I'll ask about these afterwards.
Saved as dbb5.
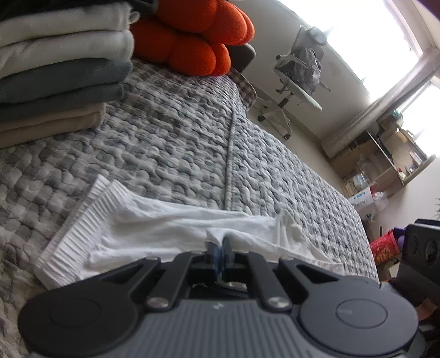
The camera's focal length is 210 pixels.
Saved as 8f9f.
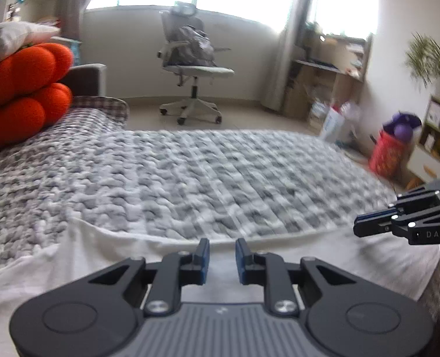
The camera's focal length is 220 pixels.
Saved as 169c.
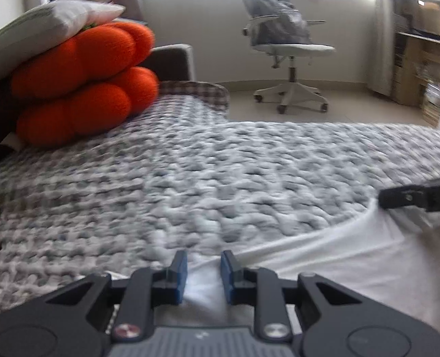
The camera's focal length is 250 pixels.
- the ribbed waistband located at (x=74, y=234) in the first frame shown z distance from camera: 12.4cm.
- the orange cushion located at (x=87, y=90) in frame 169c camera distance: 45.6cm.
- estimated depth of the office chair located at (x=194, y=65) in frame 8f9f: 158.5cm.
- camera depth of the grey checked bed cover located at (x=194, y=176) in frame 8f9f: 28.9cm.
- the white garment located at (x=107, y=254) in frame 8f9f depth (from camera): 14.7cm.
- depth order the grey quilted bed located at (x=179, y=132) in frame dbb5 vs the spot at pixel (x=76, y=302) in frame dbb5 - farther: The grey quilted bed located at (x=179, y=132) in frame dbb5.
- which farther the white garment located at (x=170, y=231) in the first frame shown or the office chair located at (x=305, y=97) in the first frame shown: The office chair.
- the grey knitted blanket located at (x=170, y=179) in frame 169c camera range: 28.4cm.
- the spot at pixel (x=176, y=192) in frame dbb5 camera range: 25.1cm.
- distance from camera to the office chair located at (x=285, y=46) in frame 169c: 145.4cm.
